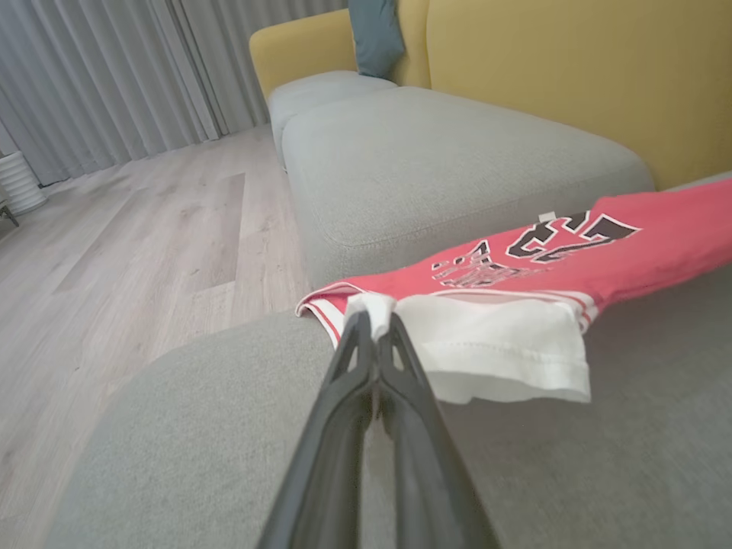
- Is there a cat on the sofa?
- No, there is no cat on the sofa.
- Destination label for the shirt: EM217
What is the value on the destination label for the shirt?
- The destination label for the shirt is EM217.
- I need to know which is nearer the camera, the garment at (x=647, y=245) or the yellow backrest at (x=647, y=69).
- The garment
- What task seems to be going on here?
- The gripper seems to be picking up or moving a piece of clothing on the sofa.
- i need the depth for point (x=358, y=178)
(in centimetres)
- Around 66.6 cm
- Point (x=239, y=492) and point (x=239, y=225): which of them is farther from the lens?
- Point (x=239, y=225)
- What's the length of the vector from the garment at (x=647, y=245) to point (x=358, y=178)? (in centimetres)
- Around 48.9 cm
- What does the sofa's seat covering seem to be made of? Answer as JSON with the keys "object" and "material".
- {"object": "sofa seat covering", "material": "fabric"}
